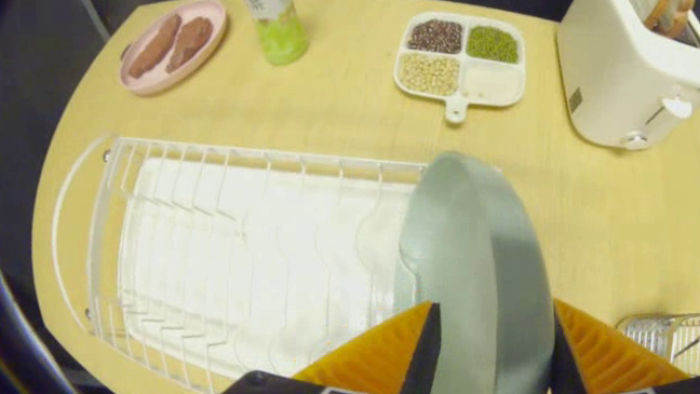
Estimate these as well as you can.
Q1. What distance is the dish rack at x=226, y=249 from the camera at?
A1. 37.3 centimeters

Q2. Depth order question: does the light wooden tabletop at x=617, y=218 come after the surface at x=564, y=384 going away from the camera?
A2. yes

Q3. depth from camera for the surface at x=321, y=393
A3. 8.2 centimeters

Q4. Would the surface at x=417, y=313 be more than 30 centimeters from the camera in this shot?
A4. no

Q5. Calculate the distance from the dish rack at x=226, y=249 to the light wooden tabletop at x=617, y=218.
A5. 47.0 centimeters

